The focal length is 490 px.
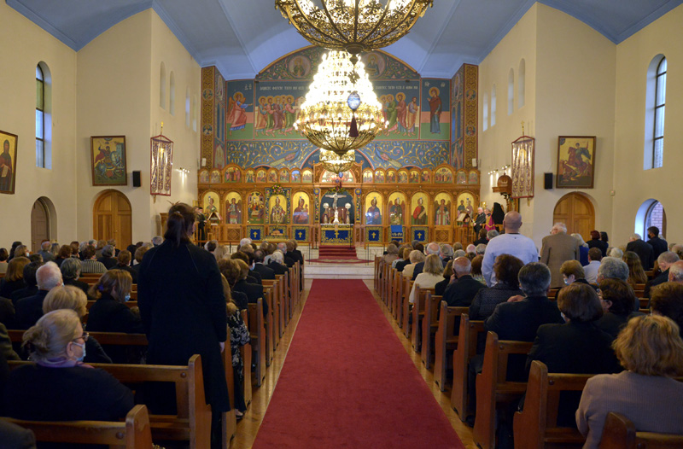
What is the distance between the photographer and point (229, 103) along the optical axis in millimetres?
22250

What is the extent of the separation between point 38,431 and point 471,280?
3.89 meters

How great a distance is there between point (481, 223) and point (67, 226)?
1266 centimetres

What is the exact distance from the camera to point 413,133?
72.4ft

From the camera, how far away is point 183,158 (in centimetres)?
1805

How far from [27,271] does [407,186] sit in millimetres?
16966

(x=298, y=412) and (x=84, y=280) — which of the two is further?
(x=84, y=280)

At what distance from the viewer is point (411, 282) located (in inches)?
274

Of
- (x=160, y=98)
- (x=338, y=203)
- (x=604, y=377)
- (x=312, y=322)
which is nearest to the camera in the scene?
(x=604, y=377)

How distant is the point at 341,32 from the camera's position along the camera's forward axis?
597 cm

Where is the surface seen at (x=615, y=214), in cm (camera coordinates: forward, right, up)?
(1380, 776, 28)

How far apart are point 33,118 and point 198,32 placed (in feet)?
22.8

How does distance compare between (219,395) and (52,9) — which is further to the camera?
(52,9)

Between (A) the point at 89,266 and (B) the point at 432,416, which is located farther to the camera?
(A) the point at 89,266

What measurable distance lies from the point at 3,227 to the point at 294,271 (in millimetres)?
7186

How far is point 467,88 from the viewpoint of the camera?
65.2 feet

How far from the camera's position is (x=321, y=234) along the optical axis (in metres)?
18.3

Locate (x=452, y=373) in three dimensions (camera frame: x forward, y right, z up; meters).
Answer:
(5.20, 1.18, -1.59)

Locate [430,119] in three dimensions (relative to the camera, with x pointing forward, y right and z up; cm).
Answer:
(2206, 403, 477)

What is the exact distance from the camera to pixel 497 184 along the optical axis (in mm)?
16766

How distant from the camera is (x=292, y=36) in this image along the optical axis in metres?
21.1

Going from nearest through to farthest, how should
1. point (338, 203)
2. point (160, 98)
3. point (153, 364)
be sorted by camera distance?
1. point (153, 364)
2. point (160, 98)
3. point (338, 203)

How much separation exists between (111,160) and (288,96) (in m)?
9.79
